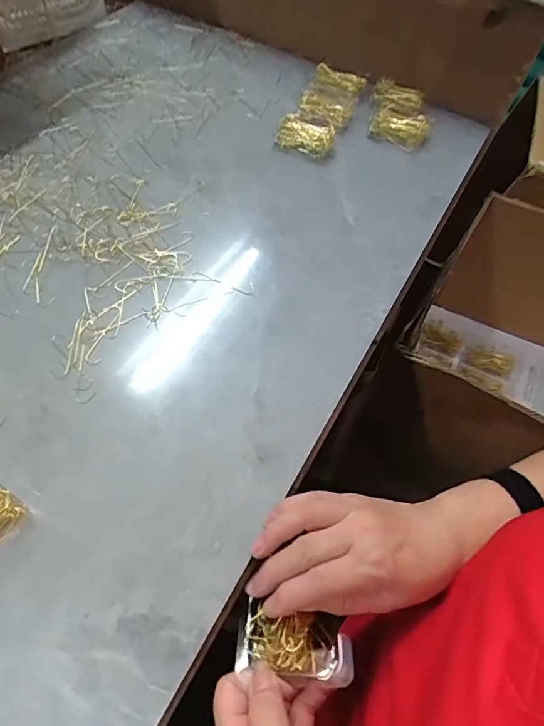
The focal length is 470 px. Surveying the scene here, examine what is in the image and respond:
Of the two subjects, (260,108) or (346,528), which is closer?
(346,528)

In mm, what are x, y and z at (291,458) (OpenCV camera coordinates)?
(15, 76, 368)

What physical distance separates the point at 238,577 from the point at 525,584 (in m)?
0.17

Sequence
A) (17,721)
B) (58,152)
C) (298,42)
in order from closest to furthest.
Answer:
(17,721) < (58,152) < (298,42)

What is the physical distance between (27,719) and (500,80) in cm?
84.3

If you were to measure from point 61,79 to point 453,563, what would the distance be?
2.410 feet

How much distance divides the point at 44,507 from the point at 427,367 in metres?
0.39

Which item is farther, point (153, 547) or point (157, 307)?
point (157, 307)

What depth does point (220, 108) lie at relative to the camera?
0.62 metres

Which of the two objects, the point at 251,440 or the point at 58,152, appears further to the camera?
the point at 58,152

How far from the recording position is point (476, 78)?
2.129ft

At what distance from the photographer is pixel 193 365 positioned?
15.69 inches

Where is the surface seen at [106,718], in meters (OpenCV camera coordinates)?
(-0.098, 0.211, 0.276)

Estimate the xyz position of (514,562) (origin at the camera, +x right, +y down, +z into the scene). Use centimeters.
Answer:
(13.5, 11.1, 26.0)

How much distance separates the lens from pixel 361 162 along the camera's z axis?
55.6cm

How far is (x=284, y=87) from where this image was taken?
2.089ft

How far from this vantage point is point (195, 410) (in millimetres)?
379

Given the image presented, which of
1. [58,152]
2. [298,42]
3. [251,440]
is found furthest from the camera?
[298,42]

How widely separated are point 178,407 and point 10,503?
134mm

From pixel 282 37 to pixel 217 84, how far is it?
18.6cm

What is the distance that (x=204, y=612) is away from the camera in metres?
0.31

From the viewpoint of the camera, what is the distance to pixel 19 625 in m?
0.30

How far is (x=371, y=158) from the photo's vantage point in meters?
0.56
